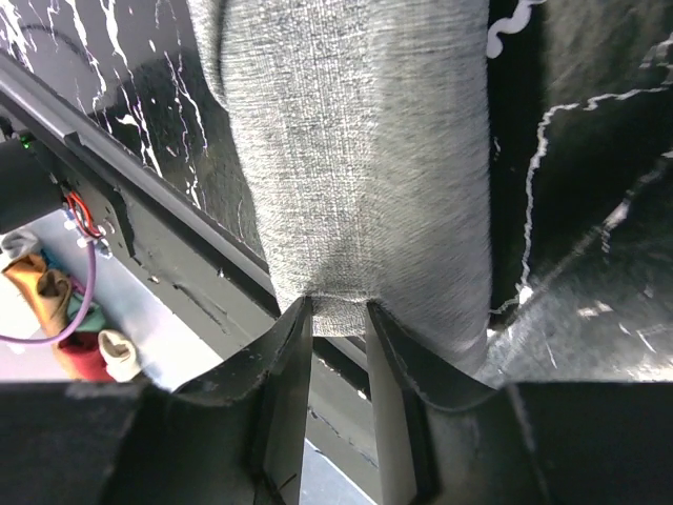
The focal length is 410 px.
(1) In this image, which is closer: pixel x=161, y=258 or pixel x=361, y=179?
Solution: pixel x=361, y=179
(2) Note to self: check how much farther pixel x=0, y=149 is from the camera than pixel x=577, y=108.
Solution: 0.219 m
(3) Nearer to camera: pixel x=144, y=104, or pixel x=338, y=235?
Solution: pixel x=338, y=235
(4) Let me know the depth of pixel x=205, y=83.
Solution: 0.165 m
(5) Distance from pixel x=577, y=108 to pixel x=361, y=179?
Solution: 0.054 m
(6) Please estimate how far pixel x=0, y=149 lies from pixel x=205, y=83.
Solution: 0.248 m
